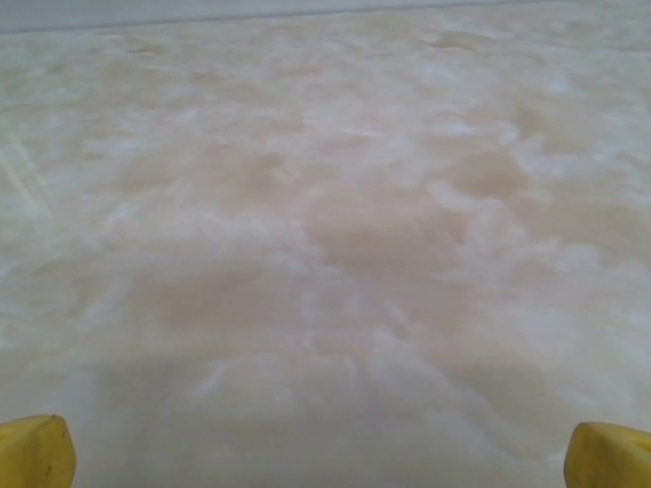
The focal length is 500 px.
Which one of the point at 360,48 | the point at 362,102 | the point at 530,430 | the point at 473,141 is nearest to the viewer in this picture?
the point at 530,430

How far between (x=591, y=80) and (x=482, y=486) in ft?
0.850

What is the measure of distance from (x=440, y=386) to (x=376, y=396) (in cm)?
2.2

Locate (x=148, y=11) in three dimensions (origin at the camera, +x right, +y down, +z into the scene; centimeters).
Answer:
(-14.3, -18.7, 40.2)

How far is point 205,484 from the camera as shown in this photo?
0.148 meters

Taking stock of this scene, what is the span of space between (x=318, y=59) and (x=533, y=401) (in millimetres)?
259

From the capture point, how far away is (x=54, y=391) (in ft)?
0.564

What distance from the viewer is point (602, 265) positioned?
20.3 centimetres

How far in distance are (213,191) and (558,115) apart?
192 millimetres

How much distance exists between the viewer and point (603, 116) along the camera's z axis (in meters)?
0.276

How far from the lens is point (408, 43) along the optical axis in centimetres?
34.9

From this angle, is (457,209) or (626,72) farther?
(626,72)

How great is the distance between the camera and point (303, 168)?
253 mm

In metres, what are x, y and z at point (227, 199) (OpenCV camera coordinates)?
(-0.047, -0.021, 0.240)

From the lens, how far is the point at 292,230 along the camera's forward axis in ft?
0.735

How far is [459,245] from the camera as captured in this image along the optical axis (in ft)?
0.701

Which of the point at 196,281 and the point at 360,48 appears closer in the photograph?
the point at 196,281

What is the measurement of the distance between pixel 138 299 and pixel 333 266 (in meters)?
0.081

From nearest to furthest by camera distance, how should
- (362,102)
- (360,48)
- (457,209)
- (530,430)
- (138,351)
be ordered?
1. (530,430)
2. (138,351)
3. (457,209)
4. (362,102)
5. (360,48)

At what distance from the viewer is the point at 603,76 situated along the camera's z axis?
305 mm

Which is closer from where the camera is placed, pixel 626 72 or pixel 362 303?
pixel 362 303

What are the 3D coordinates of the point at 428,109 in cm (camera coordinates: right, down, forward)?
(5.8, -7.7, 28.7)

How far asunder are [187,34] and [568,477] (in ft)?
1.252
